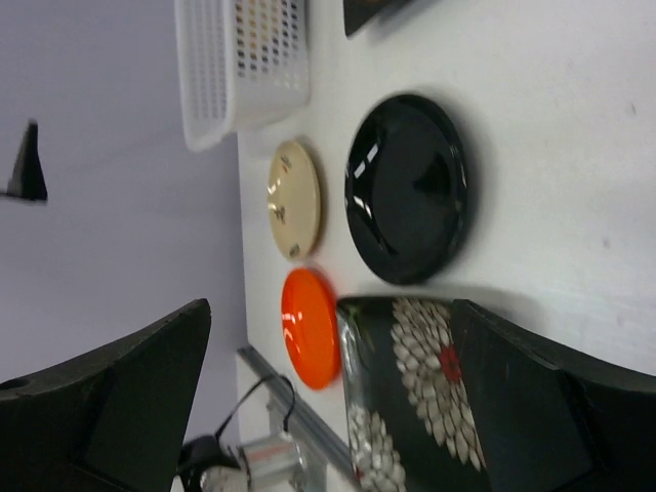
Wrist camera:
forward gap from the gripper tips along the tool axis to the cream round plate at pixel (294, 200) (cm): 31
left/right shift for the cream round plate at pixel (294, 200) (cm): 4 to the left
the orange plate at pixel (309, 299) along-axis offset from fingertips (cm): 20
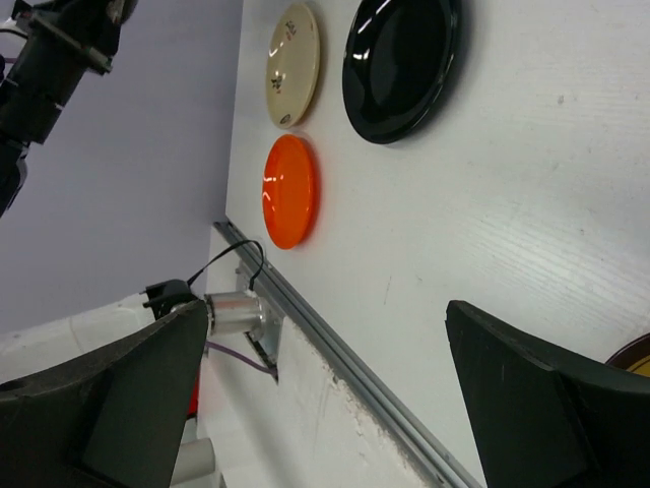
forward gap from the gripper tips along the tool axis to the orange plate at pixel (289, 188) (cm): 34
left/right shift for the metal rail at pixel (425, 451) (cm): 8 to the right
